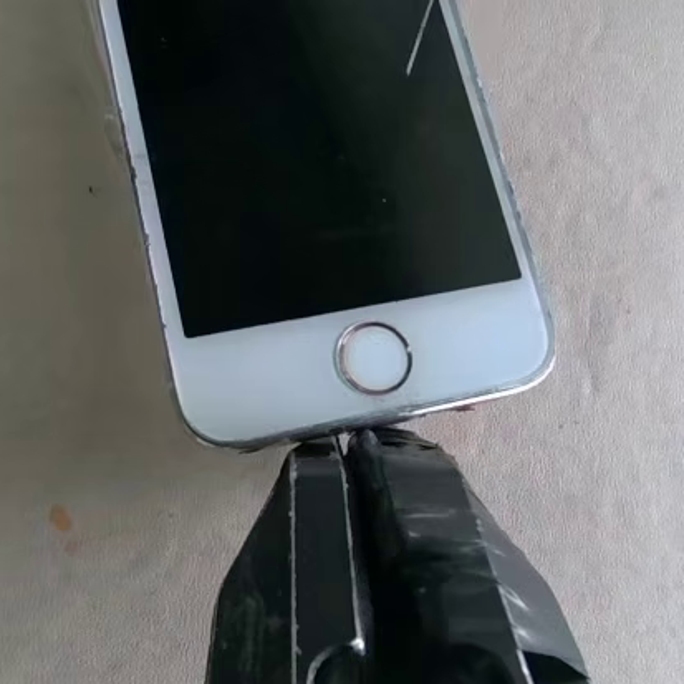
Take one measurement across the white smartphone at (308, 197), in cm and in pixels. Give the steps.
Physical span: about 5.7 cm
Opposite edges: (144, 231), (501, 159)
Apparent span = sqrt((501 - 144)^2 + (231 - 159)^2) = 364 px
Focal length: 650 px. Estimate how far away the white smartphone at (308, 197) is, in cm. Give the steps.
Depth = focal length * physical span / apparent span = 650 * 5.7 / 364 = 10.2 cm
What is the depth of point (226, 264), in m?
0.091
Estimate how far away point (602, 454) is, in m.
0.115
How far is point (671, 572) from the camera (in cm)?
11.4
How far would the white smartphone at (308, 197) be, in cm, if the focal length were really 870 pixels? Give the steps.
Depth = focal length * physical span / apparent span = 870 * 5.7 / 364 = 13.6 cm
